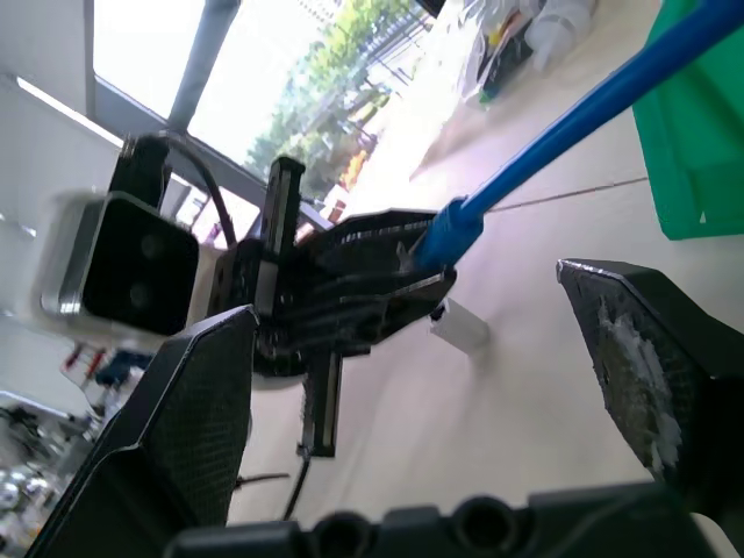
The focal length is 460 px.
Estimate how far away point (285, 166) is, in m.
0.201
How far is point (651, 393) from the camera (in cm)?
6.8
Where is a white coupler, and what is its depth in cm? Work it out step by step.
Pixel: (463, 326)
Edge pixels: (449, 343), (470, 313)
Size in pixels = √((470 - 449)² + (343 - 313)²) = 37 px
True size ≈ 2.2 cm
Depth = focal length · true size / size in pixels = 460 · 2.2 / 37 = 27.4 cm
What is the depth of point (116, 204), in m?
0.144
